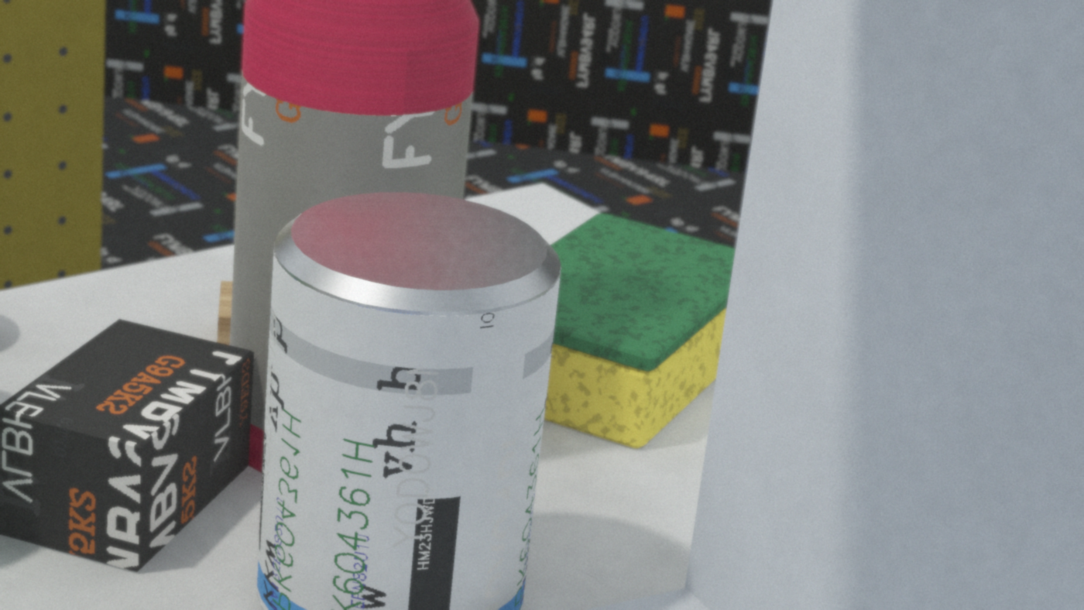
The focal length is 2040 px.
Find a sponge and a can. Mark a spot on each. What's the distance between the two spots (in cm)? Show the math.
Sponge: at (634, 327), depth ≈ 67.3 cm
Can: at (403, 405), depth ≈ 50.2 cm
Difference across the image ≈ 6.7 cm
Depth difference = 67.3 − 50.2 = 17.1 cm
Straight-line distance = √(difference across the image² + depth difference²) = √(6.7² + 17.1²) = 18.4 cm
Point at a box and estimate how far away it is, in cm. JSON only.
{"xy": [124, 443], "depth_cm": 55.4}
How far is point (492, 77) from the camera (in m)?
3.14
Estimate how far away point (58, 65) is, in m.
1.70
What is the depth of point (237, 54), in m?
3.15
